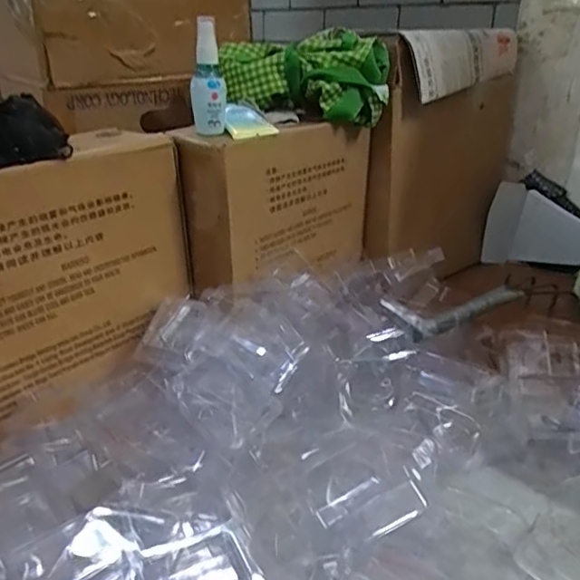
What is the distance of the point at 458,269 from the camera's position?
0.99 metres

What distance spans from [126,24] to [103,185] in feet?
1.03

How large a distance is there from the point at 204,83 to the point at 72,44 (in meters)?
0.24

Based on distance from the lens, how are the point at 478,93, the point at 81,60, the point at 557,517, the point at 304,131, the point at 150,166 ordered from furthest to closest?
the point at 478,93 → the point at 81,60 → the point at 304,131 → the point at 150,166 → the point at 557,517

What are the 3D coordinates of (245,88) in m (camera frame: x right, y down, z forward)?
(-0.058, -0.261, 0.717)

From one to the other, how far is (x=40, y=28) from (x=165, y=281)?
37.5 cm

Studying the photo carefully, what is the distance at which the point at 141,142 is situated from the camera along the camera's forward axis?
0.61 metres

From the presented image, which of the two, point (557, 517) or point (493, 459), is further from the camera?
point (493, 459)

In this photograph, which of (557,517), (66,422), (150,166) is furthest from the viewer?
(150,166)

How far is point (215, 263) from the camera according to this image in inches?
26.28

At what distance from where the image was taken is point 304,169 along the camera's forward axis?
69.5 centimetres

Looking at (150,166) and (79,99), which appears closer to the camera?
(150,166)

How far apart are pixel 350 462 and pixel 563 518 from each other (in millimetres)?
188

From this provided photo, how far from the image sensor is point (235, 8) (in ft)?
2.72

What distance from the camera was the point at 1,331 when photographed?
527 millimetres

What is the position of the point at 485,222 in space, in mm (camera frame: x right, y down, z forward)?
(342, -118, 972)

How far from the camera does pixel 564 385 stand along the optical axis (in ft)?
1.98

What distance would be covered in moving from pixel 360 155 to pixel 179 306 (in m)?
0.33

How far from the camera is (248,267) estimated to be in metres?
0.66

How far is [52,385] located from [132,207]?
0.21 metres

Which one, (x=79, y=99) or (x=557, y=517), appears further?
(x=79, y=99)

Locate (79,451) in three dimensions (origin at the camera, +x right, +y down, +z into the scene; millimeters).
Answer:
(-207, 159, 544)

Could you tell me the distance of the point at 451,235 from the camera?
92.8cm
